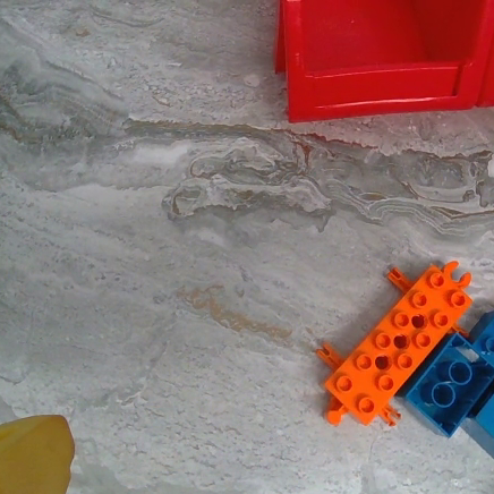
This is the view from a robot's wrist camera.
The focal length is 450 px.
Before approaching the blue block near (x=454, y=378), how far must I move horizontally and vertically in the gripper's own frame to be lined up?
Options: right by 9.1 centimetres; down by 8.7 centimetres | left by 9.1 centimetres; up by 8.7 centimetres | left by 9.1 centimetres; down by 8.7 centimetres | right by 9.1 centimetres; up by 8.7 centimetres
right by 9.1 centimetres; down by 8.7 centimetres
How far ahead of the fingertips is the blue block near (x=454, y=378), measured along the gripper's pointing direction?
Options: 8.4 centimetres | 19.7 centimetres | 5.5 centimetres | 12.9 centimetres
12.9 centimetres
